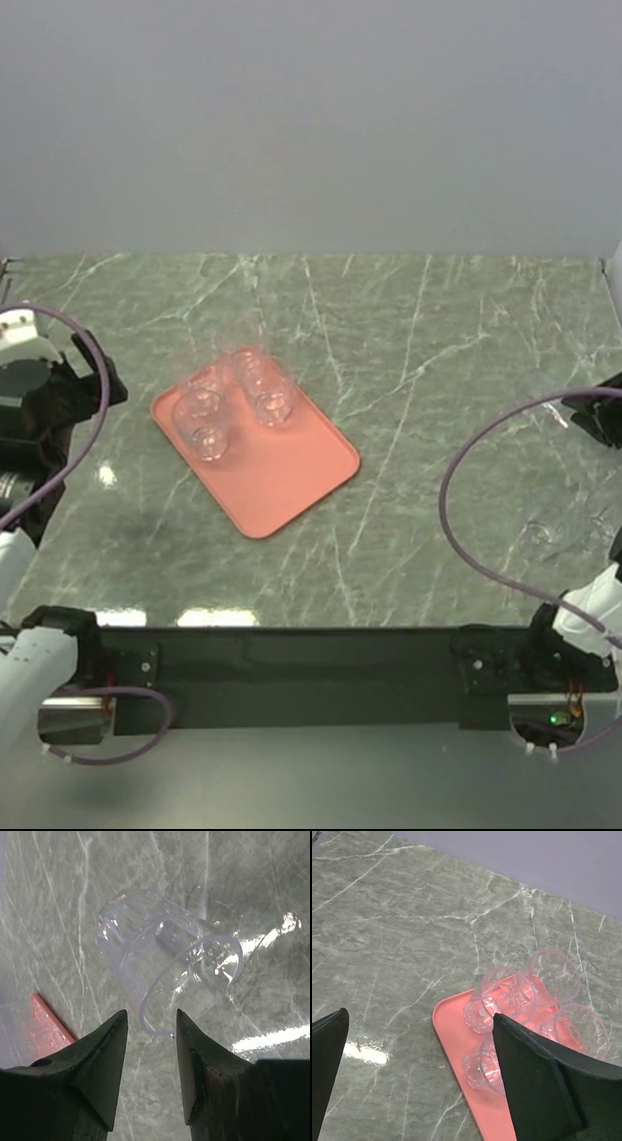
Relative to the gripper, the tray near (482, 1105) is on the right.
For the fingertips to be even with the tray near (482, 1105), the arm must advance 1.9 centimetres.
